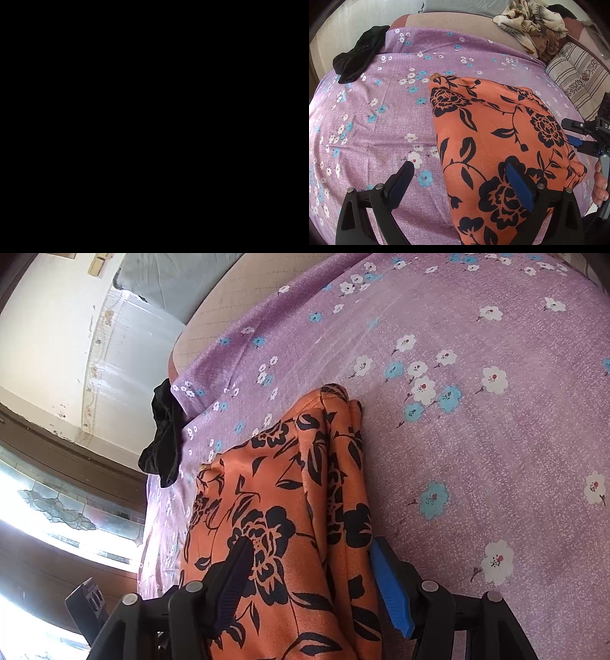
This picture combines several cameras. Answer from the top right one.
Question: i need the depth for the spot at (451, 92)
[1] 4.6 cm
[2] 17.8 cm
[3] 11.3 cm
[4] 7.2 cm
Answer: 2

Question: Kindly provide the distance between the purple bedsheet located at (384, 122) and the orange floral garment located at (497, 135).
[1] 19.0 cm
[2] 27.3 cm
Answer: 1

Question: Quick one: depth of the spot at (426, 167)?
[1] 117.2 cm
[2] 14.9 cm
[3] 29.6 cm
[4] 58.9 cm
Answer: 2

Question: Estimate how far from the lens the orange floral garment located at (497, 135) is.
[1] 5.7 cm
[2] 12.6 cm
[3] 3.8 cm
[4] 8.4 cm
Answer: 2

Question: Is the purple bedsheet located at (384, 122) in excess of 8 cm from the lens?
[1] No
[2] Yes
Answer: 2

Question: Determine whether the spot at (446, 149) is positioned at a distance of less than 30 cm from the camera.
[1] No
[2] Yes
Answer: 2

